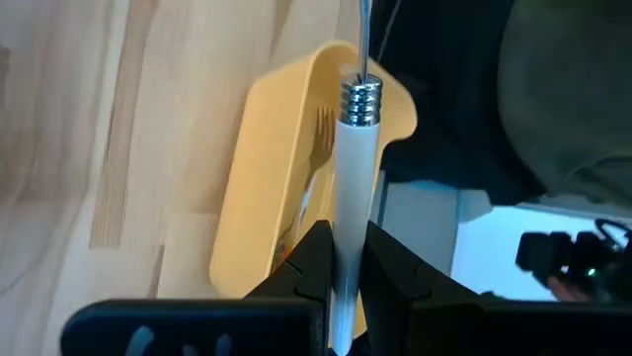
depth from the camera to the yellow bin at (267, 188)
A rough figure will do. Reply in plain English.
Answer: The yellow bin at (267, 188) sits about 8 in away.
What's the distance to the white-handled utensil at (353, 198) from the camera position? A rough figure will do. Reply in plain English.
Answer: 3 in, roughly.
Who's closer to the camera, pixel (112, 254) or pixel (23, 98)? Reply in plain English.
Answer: pixel (23, 98)
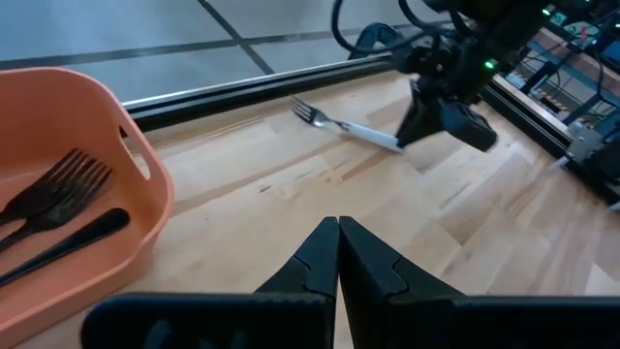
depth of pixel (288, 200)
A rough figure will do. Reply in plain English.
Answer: Pixel (288, 200) sits about 12 in away.
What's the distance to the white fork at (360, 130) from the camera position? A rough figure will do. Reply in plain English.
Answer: 16 in, roughly.
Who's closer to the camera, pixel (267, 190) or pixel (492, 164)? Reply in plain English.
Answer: pixel (267, 190)
